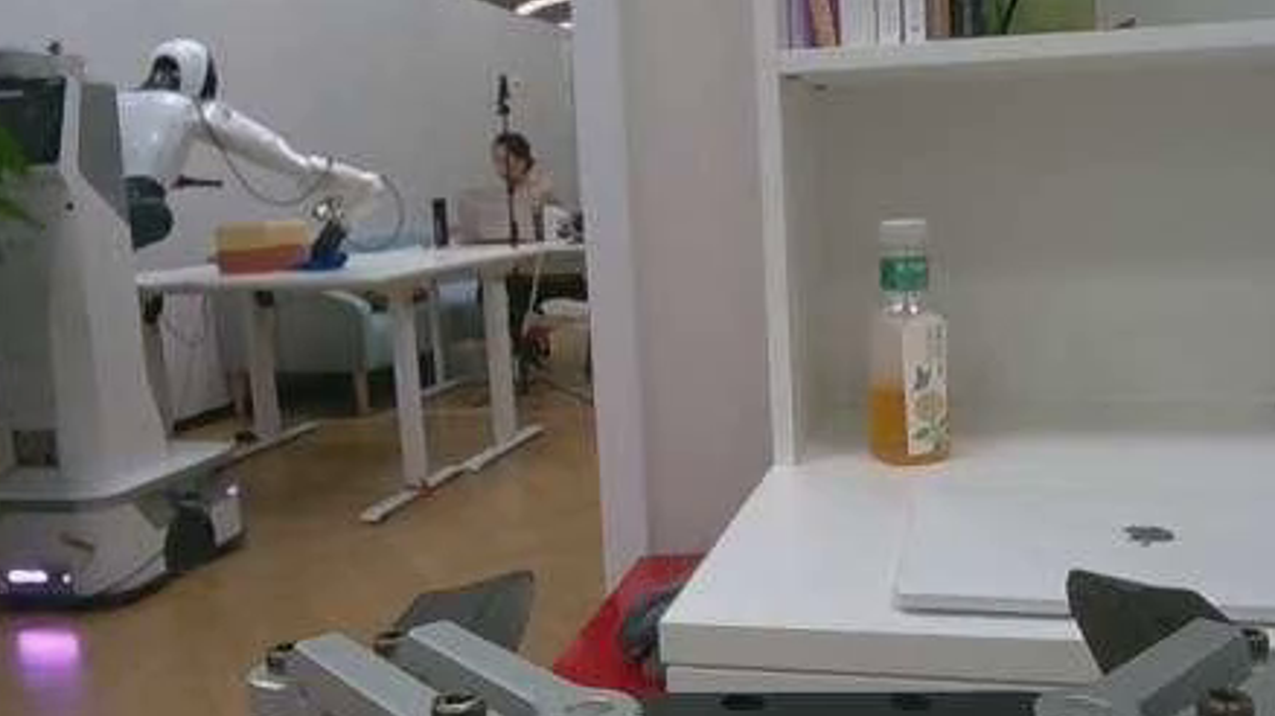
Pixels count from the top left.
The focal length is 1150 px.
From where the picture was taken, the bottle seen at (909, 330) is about 0.928m away.
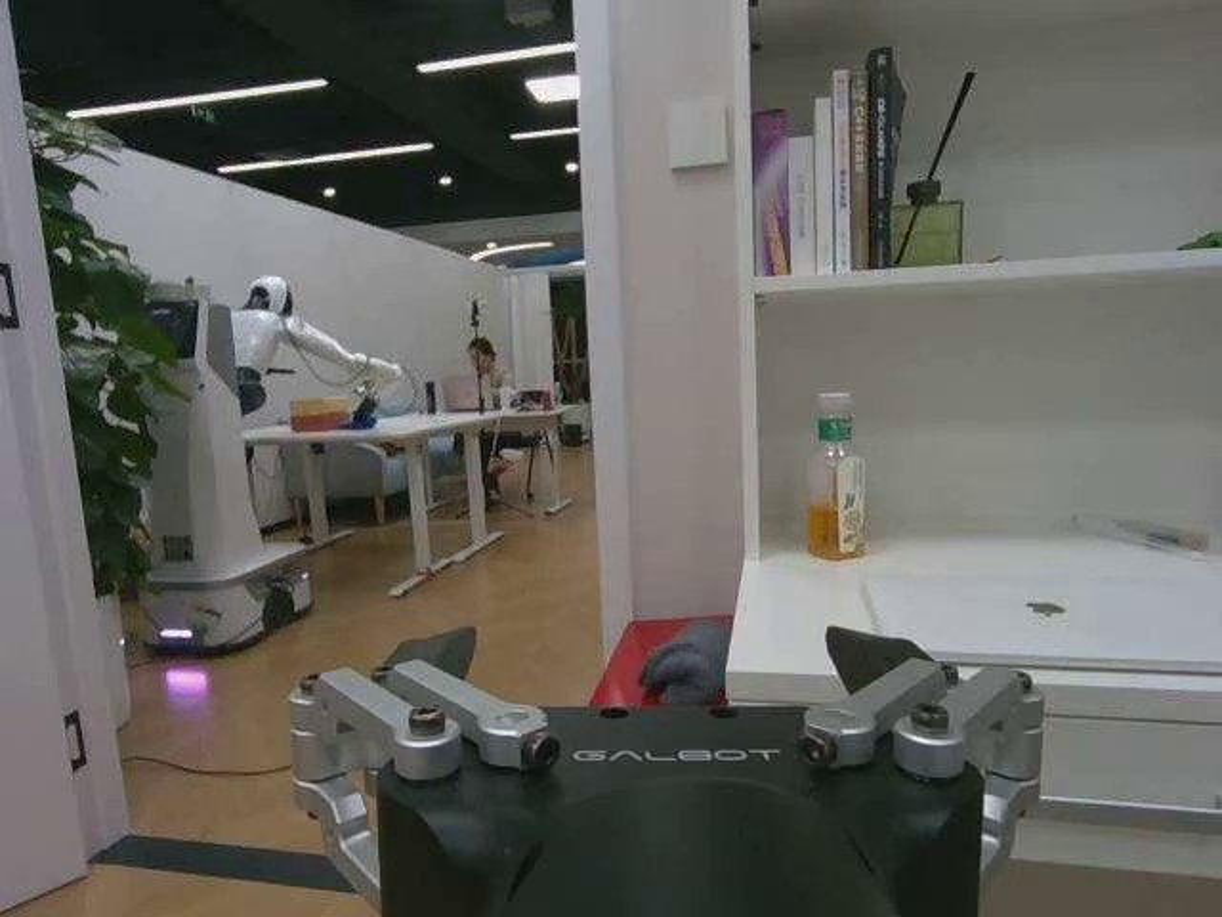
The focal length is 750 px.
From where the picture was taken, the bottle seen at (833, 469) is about 0.898m away.
